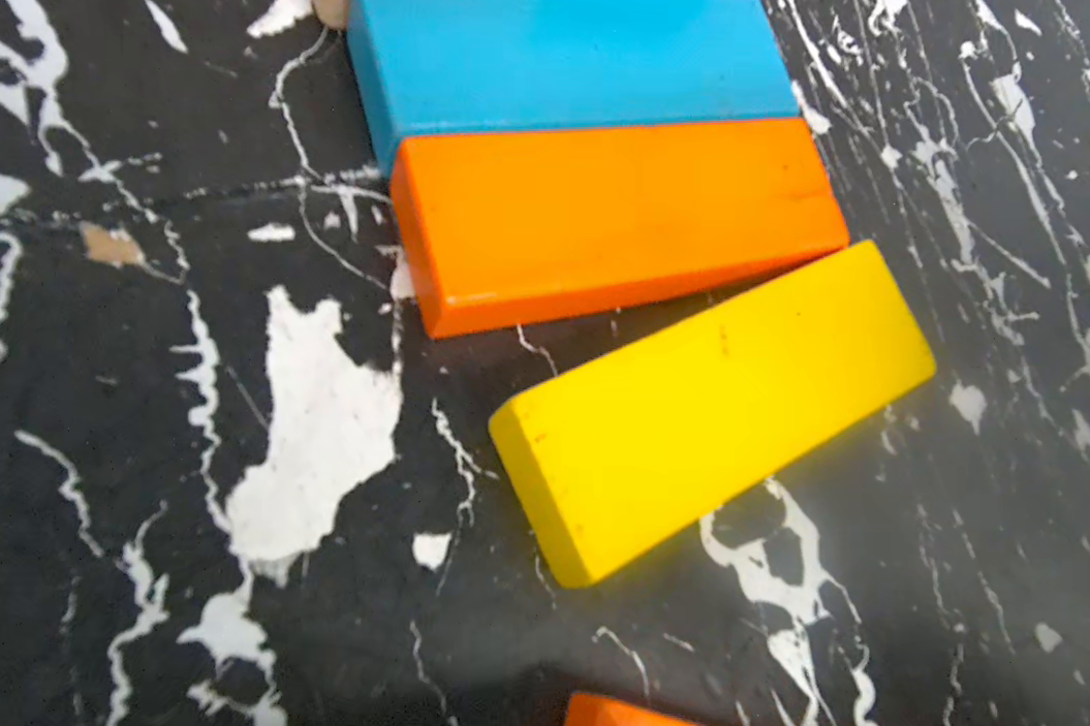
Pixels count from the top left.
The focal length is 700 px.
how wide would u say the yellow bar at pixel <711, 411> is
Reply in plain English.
Just about 2.9 centimeters.
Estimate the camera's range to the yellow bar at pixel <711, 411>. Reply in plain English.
I'd say 12.0 centimeters.
